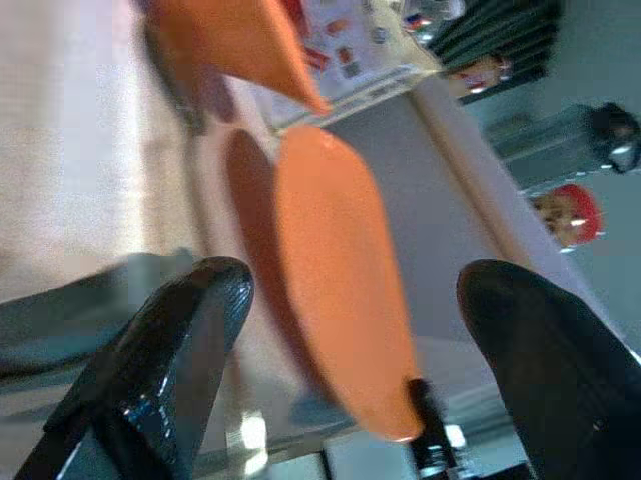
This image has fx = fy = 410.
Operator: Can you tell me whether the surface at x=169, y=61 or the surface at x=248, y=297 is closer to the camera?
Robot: Between the surface at x=169, y=61 and the surface at x=248, y=297, the lens is nearest to the surface at x=248, y=297.
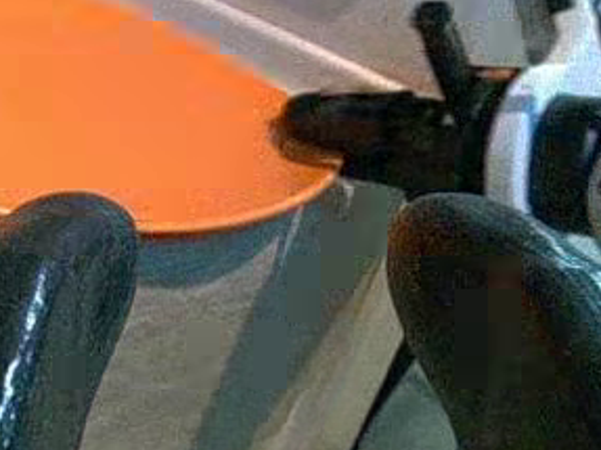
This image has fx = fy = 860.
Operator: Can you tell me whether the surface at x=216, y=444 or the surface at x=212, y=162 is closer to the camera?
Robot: Between the surface at x=216, y=444 and the surface at x=212, y=162, the lens is nearest to the surface at x=212, y=162.
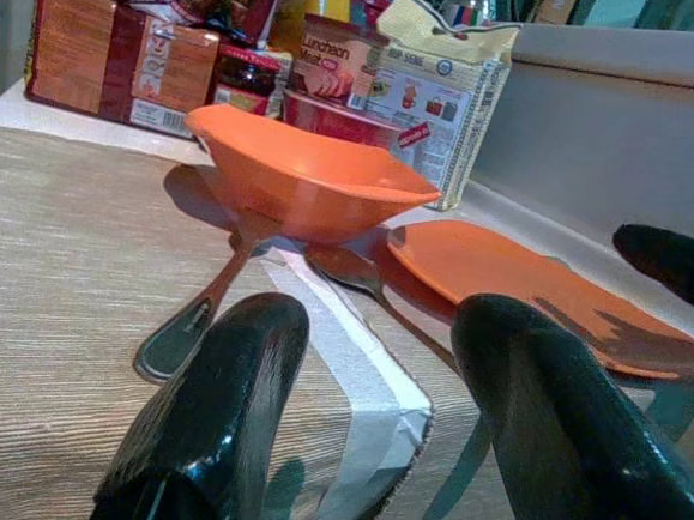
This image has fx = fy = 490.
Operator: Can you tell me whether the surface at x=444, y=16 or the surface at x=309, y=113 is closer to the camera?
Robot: Between the surface at x=444, y=16 and the surface at x=309, y=113, the lens is nearest to the surface at x=309, y=113.
